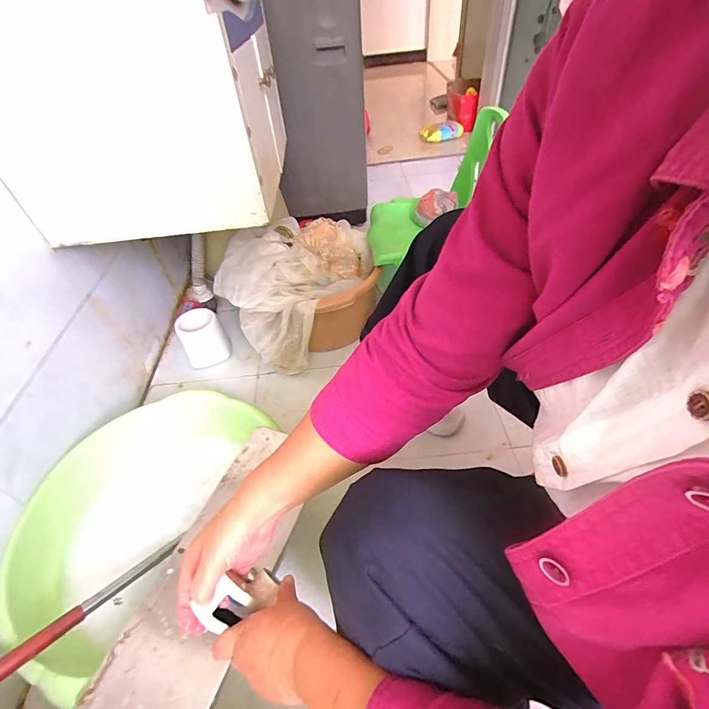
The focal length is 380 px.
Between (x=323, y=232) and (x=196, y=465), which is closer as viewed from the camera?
(x=196, y=465)

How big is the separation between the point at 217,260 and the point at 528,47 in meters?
1.445

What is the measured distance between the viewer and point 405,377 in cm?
33.4

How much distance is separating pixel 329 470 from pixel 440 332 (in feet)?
0.625

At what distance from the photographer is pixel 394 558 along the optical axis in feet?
0.883

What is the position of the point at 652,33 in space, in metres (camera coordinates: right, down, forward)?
(0.110, -0.118, 0.141)

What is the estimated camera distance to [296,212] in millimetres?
1376

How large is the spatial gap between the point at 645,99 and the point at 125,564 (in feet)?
2.850

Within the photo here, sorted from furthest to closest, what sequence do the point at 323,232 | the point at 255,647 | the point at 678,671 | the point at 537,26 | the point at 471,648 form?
the point at 537,26, the point at 323,232, the point at 255,647, the point at 471,648, the point at 678,671

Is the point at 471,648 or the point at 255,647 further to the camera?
the point at 255,647

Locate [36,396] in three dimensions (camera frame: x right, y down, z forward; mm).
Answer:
(-587, 78, 710)

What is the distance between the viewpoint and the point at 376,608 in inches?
10.48

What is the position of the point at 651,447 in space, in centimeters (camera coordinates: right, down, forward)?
(14.2, 4.4, 18.3)

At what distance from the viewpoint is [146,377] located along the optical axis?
41.08 inches

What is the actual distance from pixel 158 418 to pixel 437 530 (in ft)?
2.170

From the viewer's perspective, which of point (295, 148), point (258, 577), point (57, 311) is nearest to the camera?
point (258, 577)

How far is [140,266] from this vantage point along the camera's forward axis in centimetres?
107.9

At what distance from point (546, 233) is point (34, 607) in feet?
2.709

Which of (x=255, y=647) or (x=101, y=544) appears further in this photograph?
(x=101, y=544)

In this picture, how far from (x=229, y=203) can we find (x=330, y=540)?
639mm

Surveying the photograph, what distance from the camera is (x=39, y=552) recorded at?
0.623 meters

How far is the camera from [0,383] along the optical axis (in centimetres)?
64.9

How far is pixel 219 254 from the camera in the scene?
122.8cm
